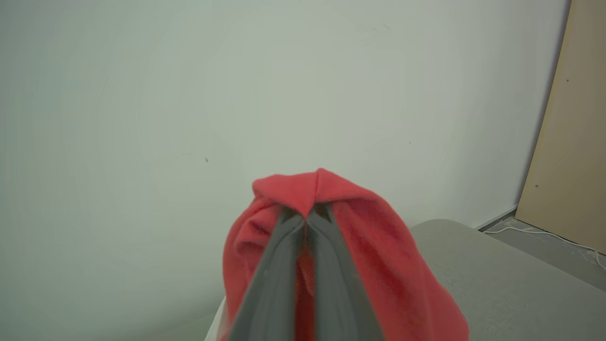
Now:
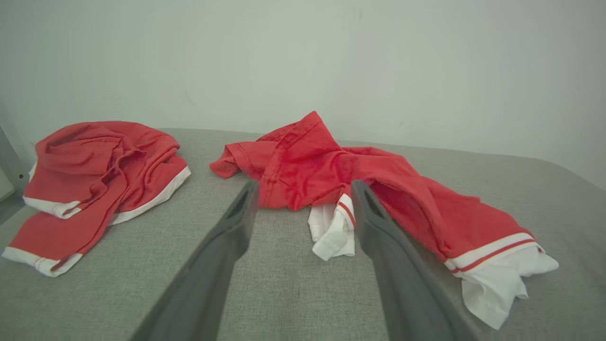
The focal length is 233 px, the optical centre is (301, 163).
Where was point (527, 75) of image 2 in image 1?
[412, 158]
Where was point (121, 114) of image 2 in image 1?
out of view
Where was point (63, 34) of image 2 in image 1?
out of view
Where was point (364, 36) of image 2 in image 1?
[243, 181]
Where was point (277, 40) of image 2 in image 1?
[137, 218]
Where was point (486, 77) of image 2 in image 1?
[378, 173]
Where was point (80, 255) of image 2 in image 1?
out of view
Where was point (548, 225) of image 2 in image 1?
out of view
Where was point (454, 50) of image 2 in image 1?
[340, 162]
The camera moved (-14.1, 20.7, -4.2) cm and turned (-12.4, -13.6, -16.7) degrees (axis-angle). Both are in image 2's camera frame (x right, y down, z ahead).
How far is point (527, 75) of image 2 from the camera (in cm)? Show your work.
In image 1: (412, 158)
Lens distortion: too large to triangulate
Estimated depth ≈ 60.1 cm
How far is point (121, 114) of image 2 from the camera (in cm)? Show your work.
In image 1: out of view, so can't triangulate
Estimated depth ≈ 58.0 cm
